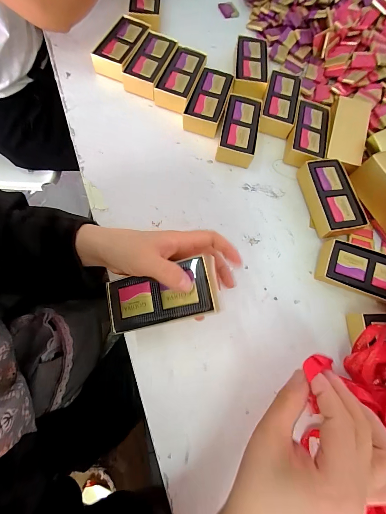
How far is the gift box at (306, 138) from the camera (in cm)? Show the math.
Opposite edges: (314, 102), (297, 168)
True size ≈ 11.0 cm
Size in the image = √((314 − 297)² + (168 − 102)²) = 68 px
Focal length ≈ 260 px
Distance from the camera = focal length × true size / size in the image = 260 × 11.0 / 68 = 42.1 cm
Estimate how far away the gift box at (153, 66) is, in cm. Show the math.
Opposite edges: (161, 34), (134, 94)
True size ≈ 11.2 cm
Size in the image = √((161 − 134)² + (94 − 34)²) = 66 px
Distance from the camera = focal length × true size / size in the image = 260 × 11.2 / 66 = 44.1 cm
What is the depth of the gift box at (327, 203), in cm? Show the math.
Opposite edges: (315, 160), (343, 234)
True size ≈ 11.7 cm
Size in the image = √((343 − 315)² + (234 − 160)²) = 79 px
Distance from the camera = focal length × true size / size in the image = 260 × 11.7 / 79 = 38.5 cm
